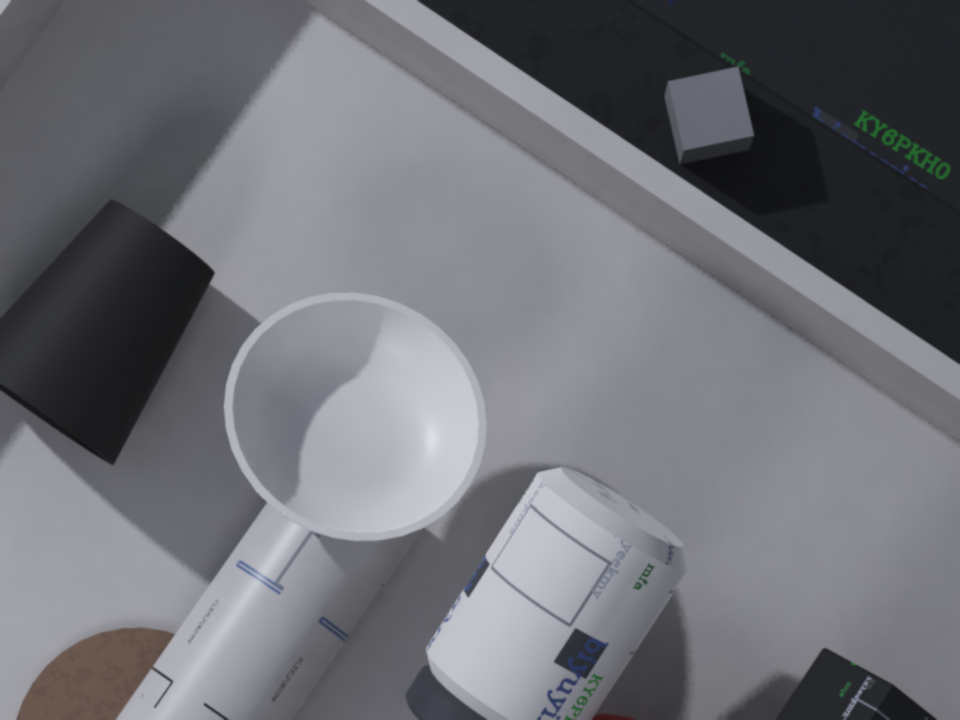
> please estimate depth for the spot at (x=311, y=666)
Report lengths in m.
approximately 1.35 m
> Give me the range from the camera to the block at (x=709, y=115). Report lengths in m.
approximately 1.40 m
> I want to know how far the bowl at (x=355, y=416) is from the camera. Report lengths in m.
approximately 1.35 m
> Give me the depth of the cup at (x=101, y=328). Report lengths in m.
approximately 1.35 m
